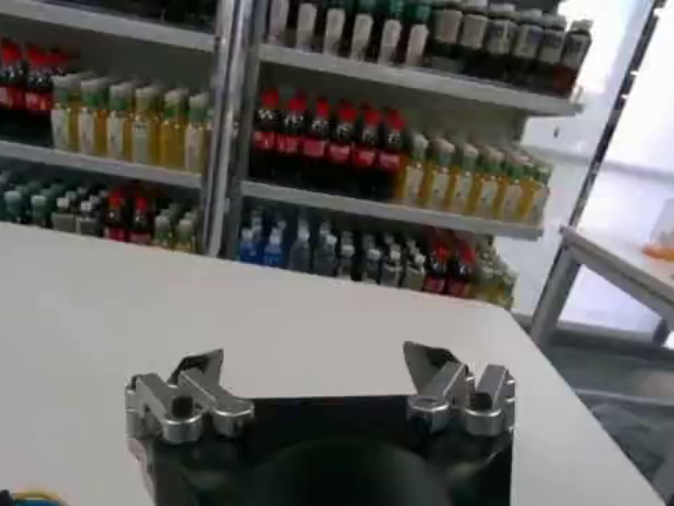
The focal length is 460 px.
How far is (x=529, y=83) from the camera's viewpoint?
1302mm

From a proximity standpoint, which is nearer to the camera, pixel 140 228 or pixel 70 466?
pixel 70 466

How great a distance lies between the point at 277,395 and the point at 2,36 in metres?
1.640

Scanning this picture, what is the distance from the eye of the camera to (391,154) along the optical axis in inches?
50.71

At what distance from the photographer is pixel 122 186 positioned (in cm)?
138.4

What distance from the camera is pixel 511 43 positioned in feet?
4.077

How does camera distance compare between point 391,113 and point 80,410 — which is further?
point 391,113

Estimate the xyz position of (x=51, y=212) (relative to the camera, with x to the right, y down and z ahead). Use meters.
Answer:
(-0.841, -0.119, 1.278)

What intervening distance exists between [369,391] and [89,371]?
0.233 metres

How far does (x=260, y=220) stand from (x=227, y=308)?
99.1 centimetres

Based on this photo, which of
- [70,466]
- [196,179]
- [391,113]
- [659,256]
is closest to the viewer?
[70,466]

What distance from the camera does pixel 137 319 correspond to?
0.426 meters

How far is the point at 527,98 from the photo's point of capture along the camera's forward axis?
4.087 ft

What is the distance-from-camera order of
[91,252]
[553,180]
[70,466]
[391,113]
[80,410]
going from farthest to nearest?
[553,180] > [391,113] > [91,252] > [80,410] > [70,466]

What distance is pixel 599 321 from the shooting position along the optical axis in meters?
2.244

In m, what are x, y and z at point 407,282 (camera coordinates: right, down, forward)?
(0.207, 0.089, 1.385)

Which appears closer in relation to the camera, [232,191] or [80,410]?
[80,410]

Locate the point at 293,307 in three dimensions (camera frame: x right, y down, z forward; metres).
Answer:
(-0.051, 0.061, 0.513)

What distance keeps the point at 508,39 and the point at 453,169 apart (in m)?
0.359

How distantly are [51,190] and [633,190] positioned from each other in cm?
222.9

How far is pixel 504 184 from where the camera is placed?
1.327 meters

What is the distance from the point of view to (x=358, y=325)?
1.665 ft

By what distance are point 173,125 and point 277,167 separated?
12.06 inches
